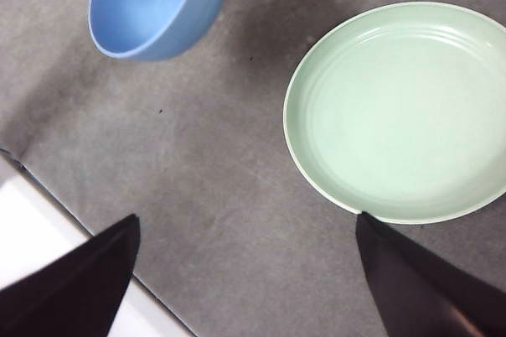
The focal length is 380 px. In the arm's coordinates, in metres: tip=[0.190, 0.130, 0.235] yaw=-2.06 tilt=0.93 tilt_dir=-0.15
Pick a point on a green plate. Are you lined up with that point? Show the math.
Green plate: pixel (396, 104)
Spot straight below the gripper: (357, 291)
Gap right in the image ~ 0.055 m
Gap up in the image ~ 0.150 m
Image right, in the arm's axes = (cos(yaw), sin(yaw)) = (cos(-2.06), sin(-2.06)) = (-0.470, -0.883)
Image up, in the arm's axes = (-sin(yaw), cos(yaw)) = (0.883, -0.470)
Move = gap right * image right + gap up * image up = 0.055 * (-0.470, -0.883) + 0.150 * (0.883, -0.470) = (0.107, -0.119) m
New position = tip + move = (0.190, 0.130) + (0.107, -0.119) = (0.297, 0.011) m
Distance to move = sqrt(0.107**2 + (-0.119)**2) = 0.160 m
Lined up (within 0.02 m)? 0.160 >= 0.02, so no
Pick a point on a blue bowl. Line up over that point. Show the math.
Blue bowl: pixel (152, 6)
Spot straight below the gripper: (357, 291)
Gap right in the image ~ -0.130 m
Gap up in the image ~ 0.229 m
Image right, in the arm's axes = (cos(yaw), sin(yaw)) = (cos(-2.06), sin(-2.06)) = (-0.470, -0.883)
Image up, in the arm's axes = (-sin(yaw), cos(yaw)) = (0.883, -0.470)
Move = gap right * image right + gap up * image up = -0.130 * (-0.470, -0.883) + 0.229 * (0.883, -0.470) = (0.263, 0.007) m
New position = tip + move = (0.190, 0.130) + (0.263, 0.007) = (0.453, 0.137) m
Distance to move = sqrt(0.263**2 + 0.007**2) = 0.263 m
Lined up before the move (within 0.02 m)? 0.263 >= 0.02, so no
